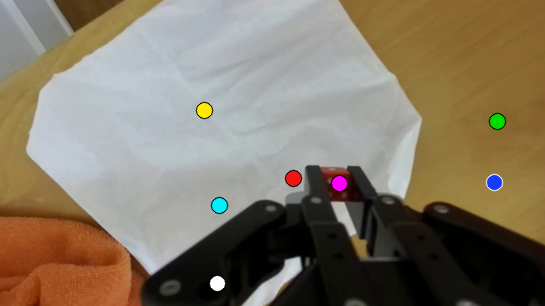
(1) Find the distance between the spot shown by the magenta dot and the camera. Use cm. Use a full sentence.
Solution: The estimated depth of the spot shown by the magenta dot from the camera is 16 cm.
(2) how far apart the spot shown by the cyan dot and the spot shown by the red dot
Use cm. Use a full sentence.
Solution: The spot shown by the red dot lies at a distance from the spot shown by the cyan dot of about 5 cm.
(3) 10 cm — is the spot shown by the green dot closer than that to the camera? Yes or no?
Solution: no
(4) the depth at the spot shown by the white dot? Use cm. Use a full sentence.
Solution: The camera sees the spot shown by the white dot at a depth of 9 cm.
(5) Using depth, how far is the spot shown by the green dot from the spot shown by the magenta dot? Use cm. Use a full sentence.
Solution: distance from the spot shown by the green dot to the spot shown by the magenta dot is roughly 13 cm
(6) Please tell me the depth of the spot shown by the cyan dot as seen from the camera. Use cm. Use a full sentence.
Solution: The estimated depth of the spot shown by the cyan dot from the camera is 21 cm.
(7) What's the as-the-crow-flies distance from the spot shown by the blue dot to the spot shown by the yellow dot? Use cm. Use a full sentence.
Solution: The spot shown by the yellow dot lies at a distance from the spot shown by the blue dot of about 20 cm.
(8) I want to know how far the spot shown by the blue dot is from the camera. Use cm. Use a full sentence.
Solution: The distance from the camera to the spot shown by the blue dot is 21 cm.
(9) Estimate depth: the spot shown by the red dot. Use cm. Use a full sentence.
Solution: The estimated depth of the spot shown by the red dot from the camera is 21 cm.
